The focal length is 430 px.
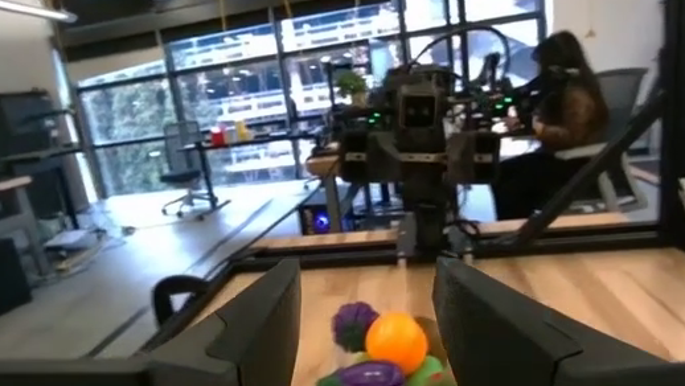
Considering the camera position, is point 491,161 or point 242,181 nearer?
point 491,161

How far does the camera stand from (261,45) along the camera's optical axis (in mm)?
4429

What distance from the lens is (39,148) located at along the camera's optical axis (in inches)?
155.24

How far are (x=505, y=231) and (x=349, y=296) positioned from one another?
1.049 ft

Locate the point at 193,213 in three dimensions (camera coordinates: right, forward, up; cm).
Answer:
(-161.9, 459.1, -22.3)

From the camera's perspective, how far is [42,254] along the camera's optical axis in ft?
11.291

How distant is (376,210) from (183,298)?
252.7 centimetres

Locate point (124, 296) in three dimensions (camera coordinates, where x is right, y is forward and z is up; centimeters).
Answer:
(-147.6, 281.9, -70.4)

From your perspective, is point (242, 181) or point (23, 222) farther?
point (242, 181)

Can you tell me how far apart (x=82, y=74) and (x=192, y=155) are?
1.556 m

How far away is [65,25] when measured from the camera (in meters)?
4.621

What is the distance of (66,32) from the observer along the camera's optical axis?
15.197 feet

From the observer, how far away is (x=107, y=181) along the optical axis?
4898 mm

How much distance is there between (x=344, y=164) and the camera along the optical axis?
52.7cm

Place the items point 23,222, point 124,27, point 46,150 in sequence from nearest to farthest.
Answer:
1. point 23,222
2. point 46,150
3. point 124,27

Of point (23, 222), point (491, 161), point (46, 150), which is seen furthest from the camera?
point (46, 150)

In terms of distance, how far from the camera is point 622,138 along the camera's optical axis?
2.129 ft

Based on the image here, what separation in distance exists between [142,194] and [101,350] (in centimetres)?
299.8

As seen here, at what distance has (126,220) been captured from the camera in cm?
458.5

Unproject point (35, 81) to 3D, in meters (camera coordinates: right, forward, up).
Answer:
(-3.161, 4.258, 1.150)

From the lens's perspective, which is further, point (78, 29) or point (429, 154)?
point (78, 29)

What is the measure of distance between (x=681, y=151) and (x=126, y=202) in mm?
5094

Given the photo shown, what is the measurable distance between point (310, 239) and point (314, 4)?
154.20 inches
